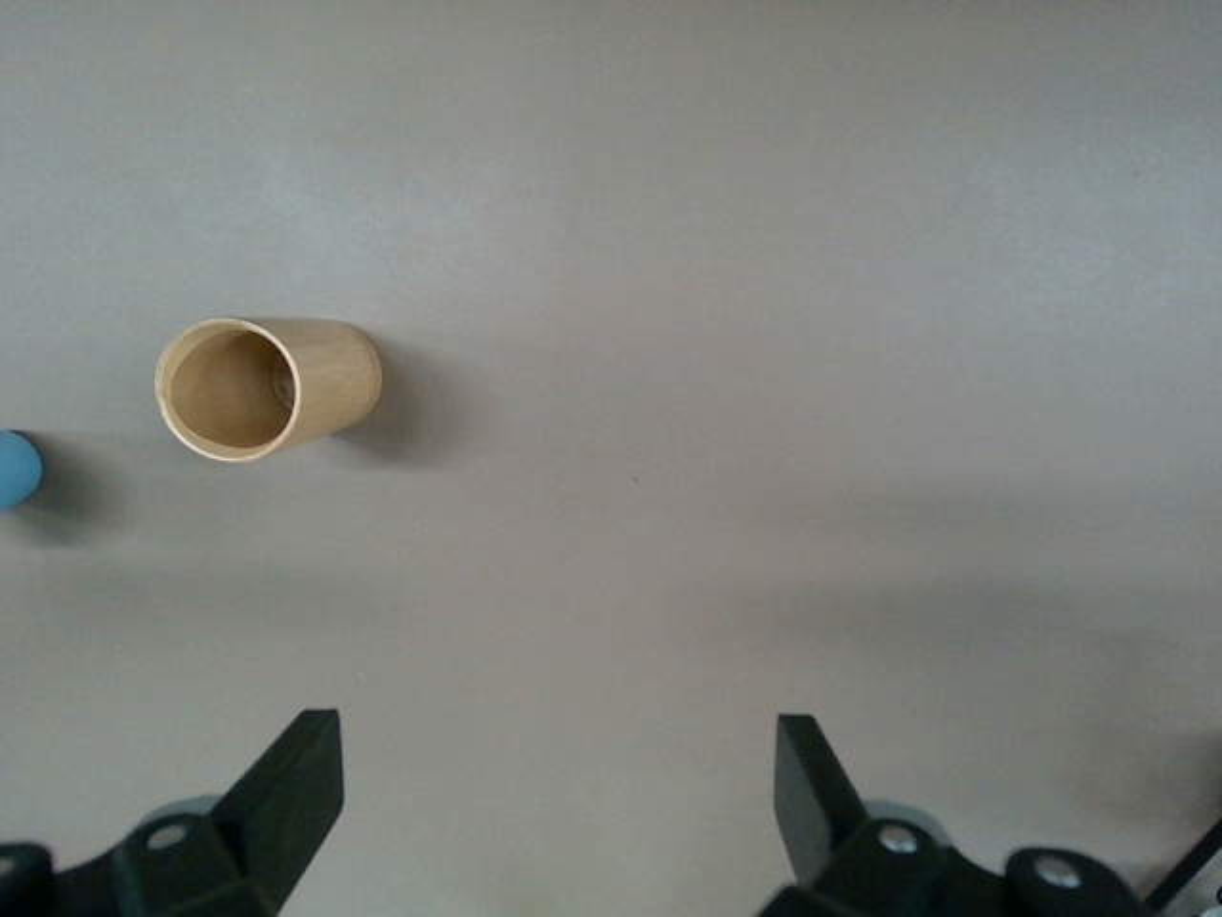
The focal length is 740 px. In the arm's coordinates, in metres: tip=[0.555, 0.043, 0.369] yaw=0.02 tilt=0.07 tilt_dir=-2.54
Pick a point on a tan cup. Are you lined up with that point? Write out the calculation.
Tan cup: pixel (249, 390)
Spot straight below the gripper: (624, 465)
Error right in the image ≈ -0.231 m
Error up in the image ≈ 0.061 m
Image right, in the arm's axes = (cos(yaw), sin(yaw)) = (cos(0.02), sin(0.02)) = (1.000, 0.020)
Image up, in the arm's axes = (-sin(yaw), cos(yaw)) = (-0.020, 1.000)
Move = error right · image right + error up · image up = -0.231 · (1.000, 0.020) + 0.061 · (-0.020, 1.000) = (-0.232, 0.056) m
Target = tip + move = (0.555, 0.043) + (-0.232, 0.056) = (0.323, 0.099) m
Length of the move = √((-0.232)² + 0.056²) = 0.239 m
Lined up (within 0.02 m)? 0.239 ≥ 0.02, so no
